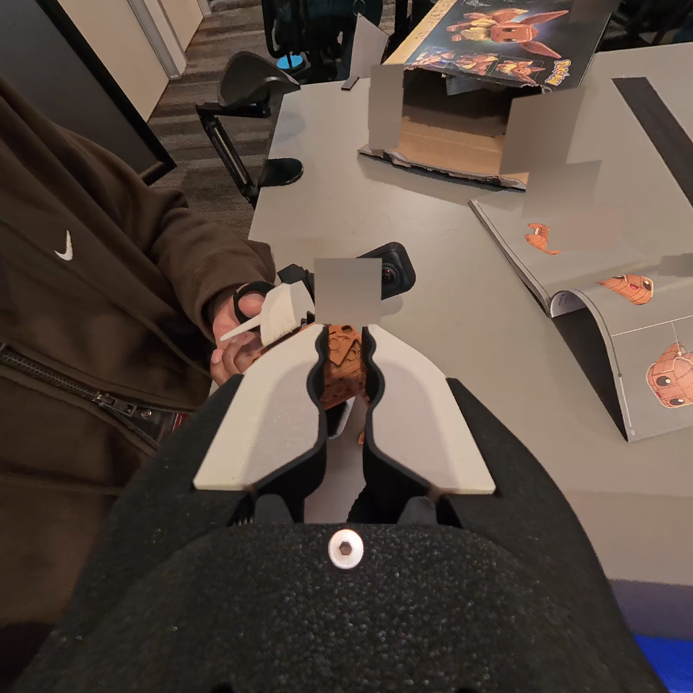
Checking: how far is the open instruction booklet @ [600, 307] from my camera right now? Measure in centimeters. 26.0 centimetres
At what distance from the camera does the grey table @ [431, 225] appear? Measure in centimeters. 38.9 centimetres
Is the distance from the camera to the surface at [332, 226] greater than the distance to the surface at [664, 371]? Reply YES or NO. YES
How far is the black stand @ [258, 97] from me, looking through this camera? Measure in centimeters. 41.3 centimetres
Length of the straight line joining the surface at [61, 442] and the black stand @ [258, 97]? Measure in centimeters. 47.6 centimetres
Depth of the torn-open set box @ [487, 56] from the viewer? Measure in centimeters. 40.2 centimetres
Which of these is closer to the viewer: the surface at [160, 380] or the surface at [61, 442]? the surface at [61, 442]
What's the distance to the surface at [682, 2] from the camera position? Measure in centimeters. 126.3 centimetres
